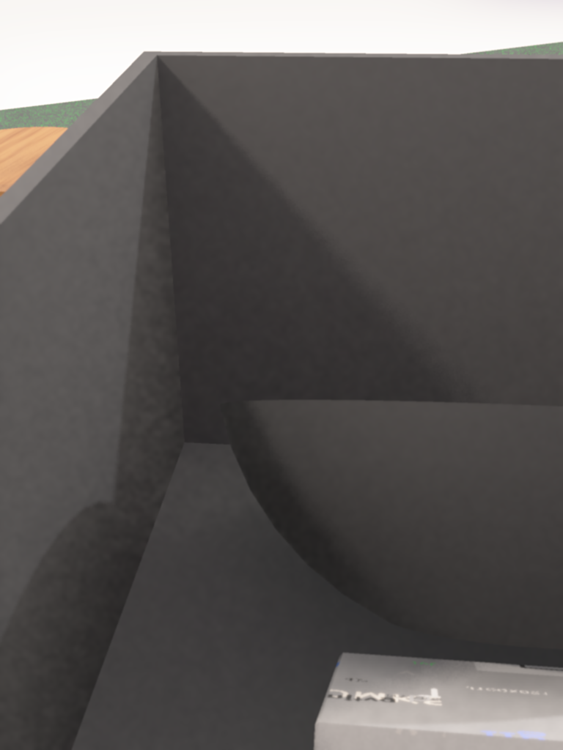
<question>What's the range from the camera to the spot at (323, 592)?
(a) 23.3 cm
(b) 40.3 cm</question>
<answer>b</answer>
<question>What's the range from the camera to the spot at (237, 482)?
(a) 46.5 cm
(b) 31.0 cm
(c) 20.6 cm</question>
<answer>a</answer>
<question>What's the range from the camera to the spot at (374, 359)?
(a) 46.2 cm
(b) 21.4 cm</question>
<answer>a</answer>
<question>What's the range from the camera to the spot at (548, 494)?
(a) 26.5 cm
(b) 45.9 cm
(c) 137.3 cm
(d) 79.4 cm</question>
<answer>a</answer>
<question>What's the range from the camera to the spot at (9, 261)?
(a) 27.2 cm
(b) 15.4 cm</question>
<answer>a</answer>
